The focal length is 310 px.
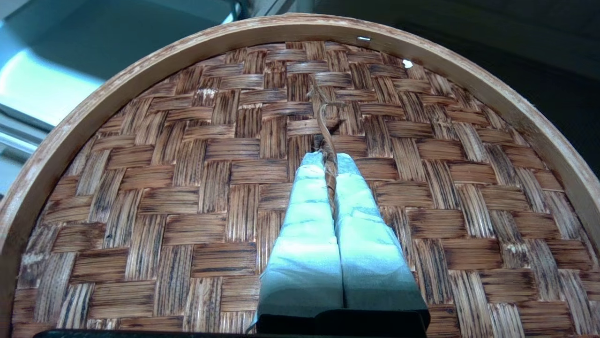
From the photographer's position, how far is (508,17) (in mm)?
588

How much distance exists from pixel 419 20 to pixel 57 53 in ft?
2.328

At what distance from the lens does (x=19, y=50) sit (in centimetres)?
55.6

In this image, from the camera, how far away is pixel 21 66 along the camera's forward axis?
1.809 feet

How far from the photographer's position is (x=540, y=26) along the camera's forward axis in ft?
1.881

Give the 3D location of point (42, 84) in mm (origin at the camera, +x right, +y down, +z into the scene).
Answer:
(-457, -158, 535)

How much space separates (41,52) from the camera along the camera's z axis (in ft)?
1.868

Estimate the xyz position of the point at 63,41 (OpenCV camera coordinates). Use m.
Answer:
(-0.459, -0.255, 0.583)

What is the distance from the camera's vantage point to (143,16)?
0.616m

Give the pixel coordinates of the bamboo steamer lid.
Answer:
[188, 196]

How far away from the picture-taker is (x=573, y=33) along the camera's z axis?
0.558 metres

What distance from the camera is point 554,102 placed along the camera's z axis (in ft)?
1.655
